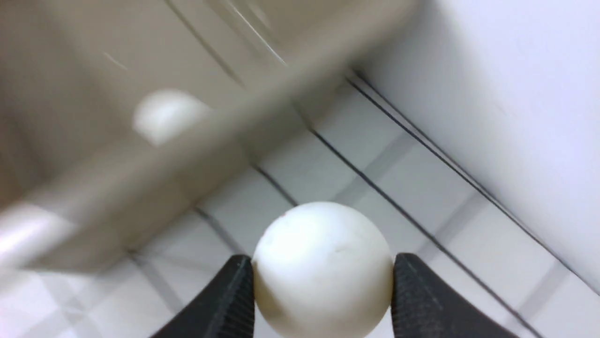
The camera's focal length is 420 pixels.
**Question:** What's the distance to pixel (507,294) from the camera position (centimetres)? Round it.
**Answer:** The camera is 19 centimetres from pixel (507,294).

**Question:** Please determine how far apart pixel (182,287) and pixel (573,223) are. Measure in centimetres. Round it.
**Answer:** About 18 centimetres apart.

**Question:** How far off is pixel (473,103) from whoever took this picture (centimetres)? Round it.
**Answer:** 20 centimetres.

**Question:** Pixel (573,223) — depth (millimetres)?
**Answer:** The camera is 192 millimetres from pixel (573,223).

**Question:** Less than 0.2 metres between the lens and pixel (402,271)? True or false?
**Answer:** true

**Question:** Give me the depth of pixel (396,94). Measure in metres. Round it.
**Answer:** Roughly 0.24 metres from the viewpoint.

